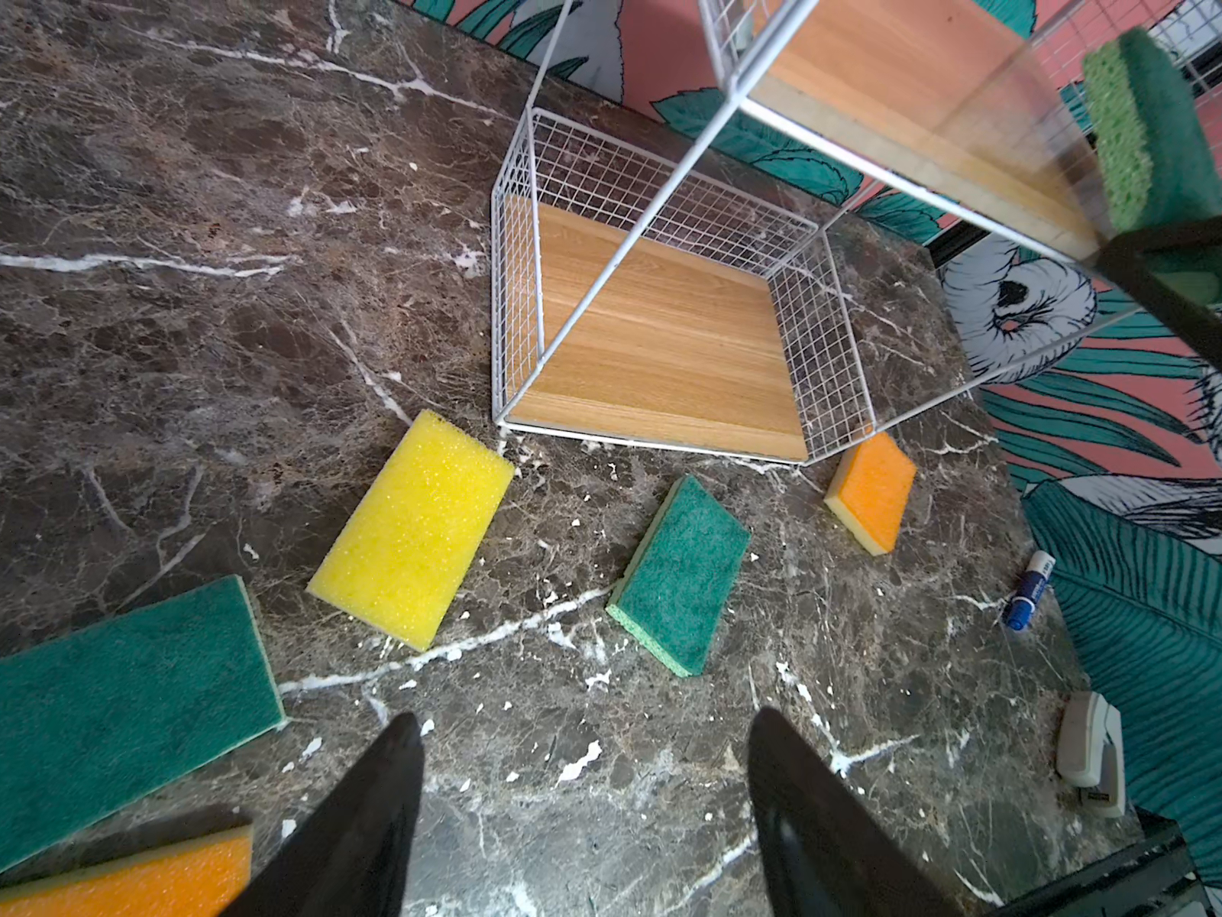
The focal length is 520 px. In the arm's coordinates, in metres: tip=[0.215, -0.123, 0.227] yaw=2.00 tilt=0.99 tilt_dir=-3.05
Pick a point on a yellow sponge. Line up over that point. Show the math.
Yellow sponge: pixel (390, 575)
Where the gripper would land: (386, 717)
Offset right in the picture ≈ -0.010 m
Offset up in the picture ≈ 0.064 m
Picture right, in the arm's axes = (cos(yaw), sin(yaw)) = (cos(2.00), sin(2.00)) = (-0.416, 0.909)
Picture up, in the arm's axes = (-sin(yaw), cos(yaw)) = (-0.909, -0.416)
Move = offset right · picture right + offset up · picture up = -0.010 · (-0.416, 0.909) + 0.064 · (-0.909, -0.416) = (-0.054, -0.036) m
Target = tip + move = (0.215, -0.123) + (-0.054, -0.036) = (0.161, -0.159) m
Length of the move = √((-0.054)² + (-0.036)²) = 0.065 m
Lined up before moving (within 0.02 m)? 0.065 ≥ 0.02, so no
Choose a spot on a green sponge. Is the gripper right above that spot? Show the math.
Green sponge: pixel (670, 594)
Where the gripper would land: (386, 717)
Offset right in the picture ≈ 0.171 m
Offset up in the picture ≈ 0.068 m
Picture right, in the arm's axes = (cos(yaw), sin(yaw)) = (cos(2.00), sin(2.00)) = (-0.416, 0.909)
Picture up, in the arm's axes = (-sin(yaw), cos(yaw)) = (-0.909, -0.416)
Move = offset right · picture right + offset up · picture up = 0.171 · (-0.416, 0.909) + 0.068 · (-0.909, -0.416) = (-0.133, 0.127) m
Target = tip + move = (0.215, -0.123) + (-0.133, 0.127) = (0.082, 0.004) m
Length of the move = √((-0.133)² + 0.127²) = 0.184 m
Lined up (within 0.02 m)? 0.184 ≥ 0.02, so no
